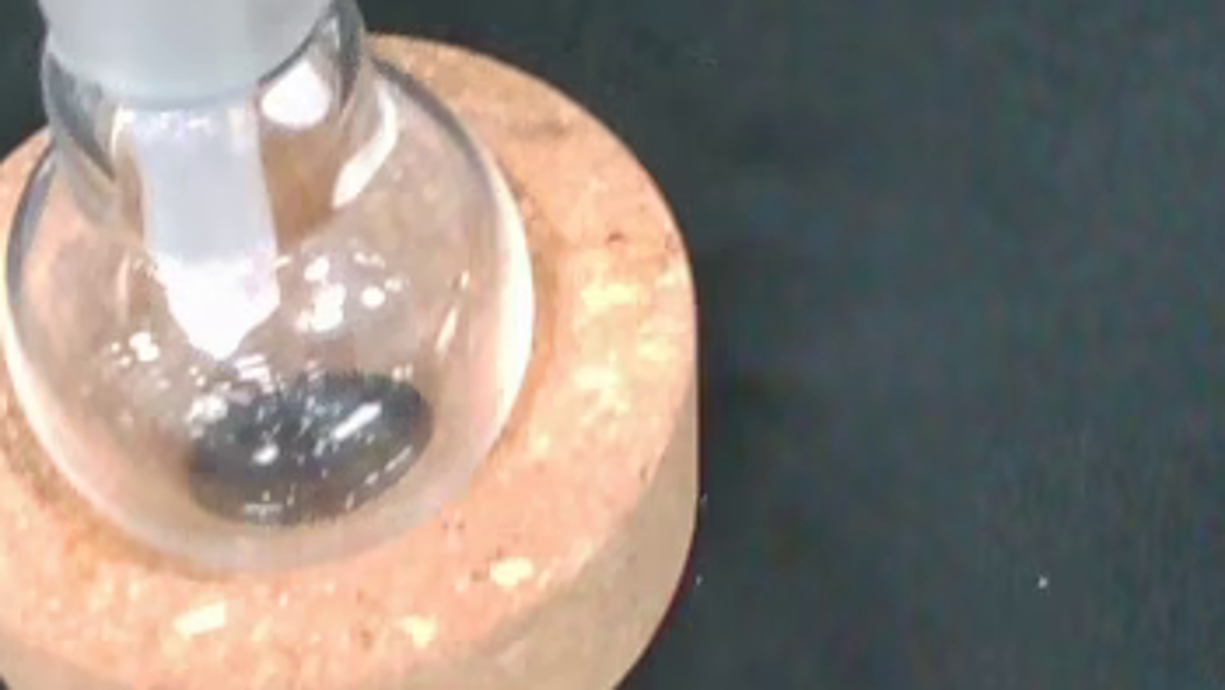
- What's the z-distance of the round-bottom flask @ <274, 401> from the camera? Reply in plain English.
- By my estimate, the round-bottom flask @ <274, 401> is 18.6 cm from the camera.
- width of the round-bottom flask @ <274, 401>? Reply in plain English.
- For the round-bottom flask @ <274, 401>, the width is 4.8 cm.
